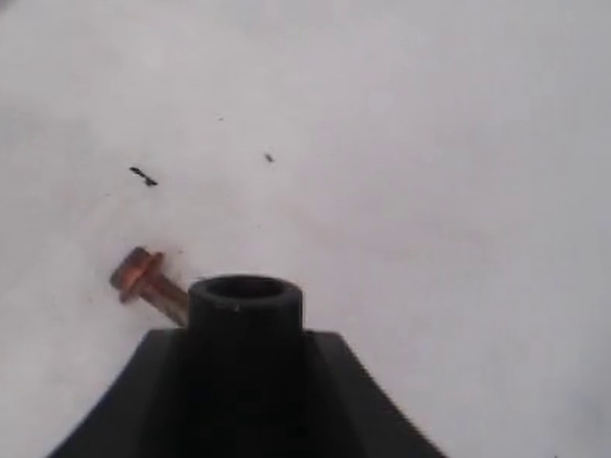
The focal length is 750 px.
Q: distance from camera to the black sleeve at (240, 432)? No need to be exact. Tell me briefly.
A: 11 centimeters from the camera.
Q: What's the camera's distance to pixel (174, 43)? No need to be exact. Tell me briefly.
A: Depth: 26 centimeters.
Q: i need the depth for pixel (164, 445)
No need to be exact. Tell me briefly.
A: About 9 centimeters from the camera.
Q: Find the depth of pixel (356, 206). No need to be exact. Tell me briefly.
A: Estimated at 27 centimeters.
Q: camera to pixel (411, 217) distance pls
No need to be exact. Tell me briefly.
A: About 28 centimeters.
